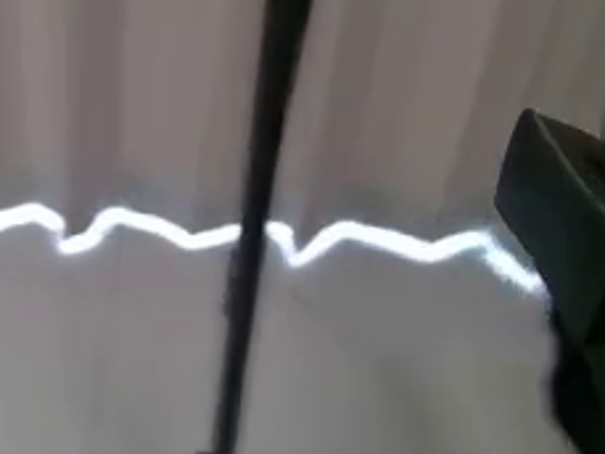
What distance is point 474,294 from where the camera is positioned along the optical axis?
1.555m

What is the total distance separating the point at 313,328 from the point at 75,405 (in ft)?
1.324

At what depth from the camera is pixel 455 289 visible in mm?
1551

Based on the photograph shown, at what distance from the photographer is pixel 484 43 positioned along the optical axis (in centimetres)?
138.5

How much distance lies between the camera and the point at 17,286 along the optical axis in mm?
1353

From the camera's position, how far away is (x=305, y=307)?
1.451m

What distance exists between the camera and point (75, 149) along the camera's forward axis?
1409mm

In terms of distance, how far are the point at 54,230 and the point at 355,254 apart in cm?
52.6

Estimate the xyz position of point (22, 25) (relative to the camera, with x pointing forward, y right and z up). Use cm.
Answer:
(126.2, -42.8, 31.1)

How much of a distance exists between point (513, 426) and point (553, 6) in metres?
0.614

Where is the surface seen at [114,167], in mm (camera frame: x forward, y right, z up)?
(1445, -320, 100)

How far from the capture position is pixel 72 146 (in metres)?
1.404

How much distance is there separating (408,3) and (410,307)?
49.1 centimetres

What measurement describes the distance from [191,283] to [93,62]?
1.306ft

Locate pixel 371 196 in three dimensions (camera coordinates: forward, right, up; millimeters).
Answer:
(1539, 108, 54)

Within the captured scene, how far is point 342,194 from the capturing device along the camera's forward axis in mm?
1527

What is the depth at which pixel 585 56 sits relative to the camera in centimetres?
142.0

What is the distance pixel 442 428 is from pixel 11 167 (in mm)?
790
